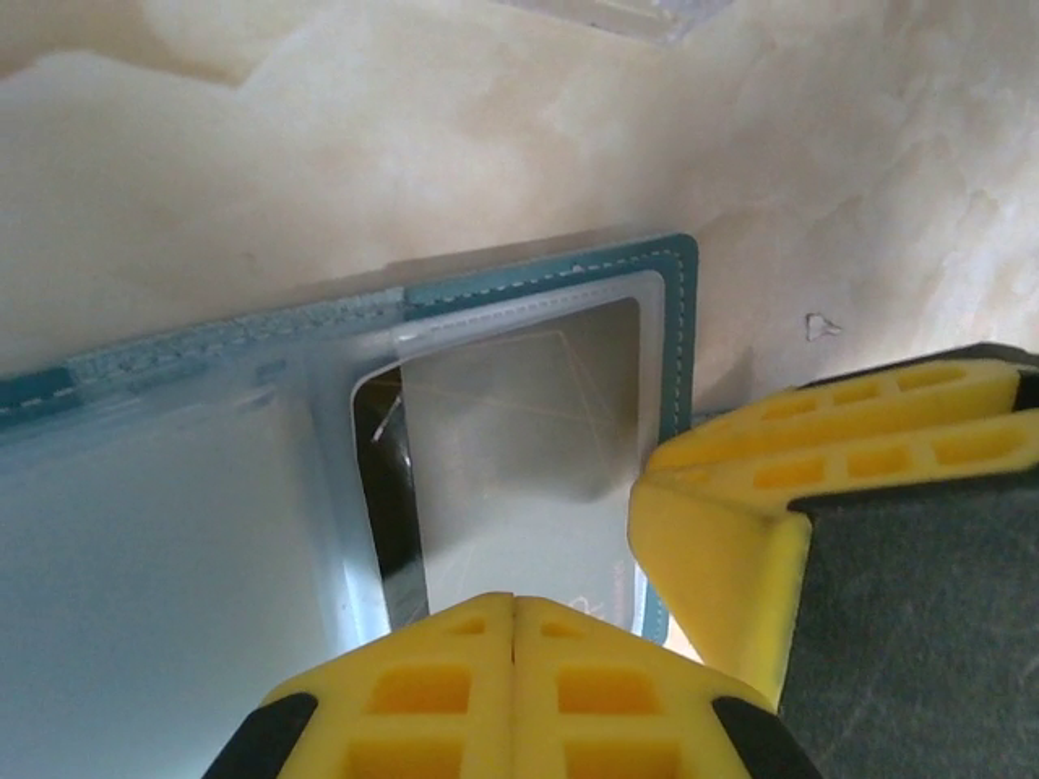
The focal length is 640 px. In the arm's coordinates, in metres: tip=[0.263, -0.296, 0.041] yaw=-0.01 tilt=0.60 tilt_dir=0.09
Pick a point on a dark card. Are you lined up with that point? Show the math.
Dark card: pixel (383, 487)
Where the gripper would land if it went straight down: (447, 556)
Gap right in the image ≈ -0.009 m
Gap up in the image ≈ 0.016 m
Image right, in the arm's axes = (cos(yaw), sin(yaw)) = (cos(-0.01), sin(-0.01)) = (1.000, -0.010)
Image up, in the arm's axes = (-sin(yaw), cos(yaw)) = (0.010, 1.000)
Move = gap right * image right + gap up * image up = -0.009 * (1.000, -0.010) + 0.016 * (0.010, 1.000) = (-0.009, 0.016) m
Target = tip + move = (0.263, -0.296) + (-0.009, 0.016) = (0.254, -0.280) m
Length of the move = sqrt((-0.009)^2 + 0.016^2) = 0.018 m
Lined up (within 0.02 m)? 0.018 < 0.02, so yes
